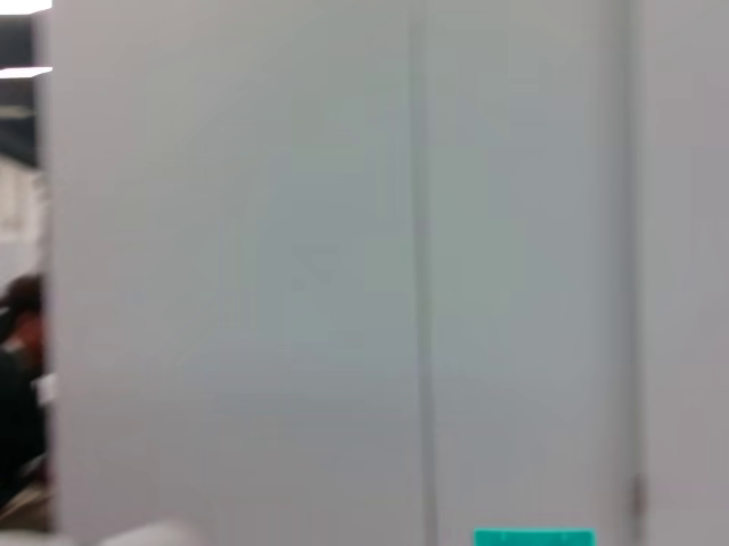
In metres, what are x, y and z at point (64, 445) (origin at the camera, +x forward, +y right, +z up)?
(0.735, -0.323, -0.179)

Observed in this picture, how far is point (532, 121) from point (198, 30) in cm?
36.3

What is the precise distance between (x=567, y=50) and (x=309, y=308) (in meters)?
0.388

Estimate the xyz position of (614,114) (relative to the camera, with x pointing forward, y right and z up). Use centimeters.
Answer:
(74.1, 25.9, 17.3)

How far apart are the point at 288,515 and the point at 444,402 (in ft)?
0.691

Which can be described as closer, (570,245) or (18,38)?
(570,245)

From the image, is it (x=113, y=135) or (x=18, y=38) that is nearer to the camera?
(x=113, y=135)

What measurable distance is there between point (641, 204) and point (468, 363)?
250 mm

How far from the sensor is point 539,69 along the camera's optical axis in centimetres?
73.6

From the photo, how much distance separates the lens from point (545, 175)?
0.750 meters

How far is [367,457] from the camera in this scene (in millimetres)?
763

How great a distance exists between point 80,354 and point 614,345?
1.908 ft

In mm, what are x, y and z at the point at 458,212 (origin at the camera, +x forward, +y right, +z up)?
(752, 96, 70)

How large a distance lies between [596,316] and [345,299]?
0.924ft

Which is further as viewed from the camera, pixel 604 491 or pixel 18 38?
pixel 18 38

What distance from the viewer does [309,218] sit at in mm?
743

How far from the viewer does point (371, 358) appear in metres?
0.759

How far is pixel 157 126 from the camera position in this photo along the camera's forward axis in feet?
2.379

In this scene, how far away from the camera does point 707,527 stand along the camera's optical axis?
75.3 centimetres

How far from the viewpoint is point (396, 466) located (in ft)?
2.515

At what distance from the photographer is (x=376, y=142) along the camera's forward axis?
0.740m
